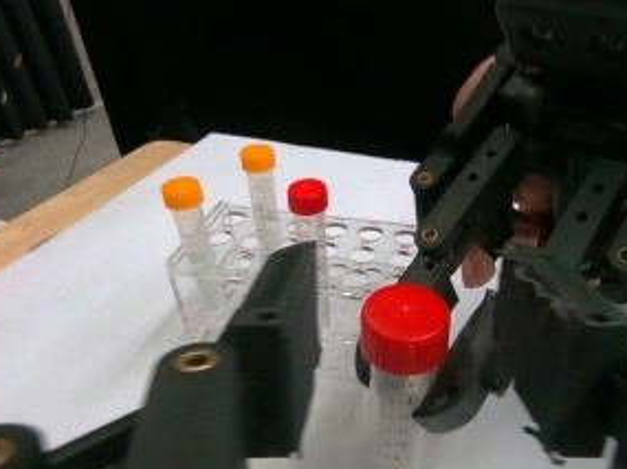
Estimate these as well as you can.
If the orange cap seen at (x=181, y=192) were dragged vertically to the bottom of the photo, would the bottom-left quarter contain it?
Yes.
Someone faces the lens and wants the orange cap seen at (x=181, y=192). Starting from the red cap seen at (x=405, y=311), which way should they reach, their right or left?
Right.
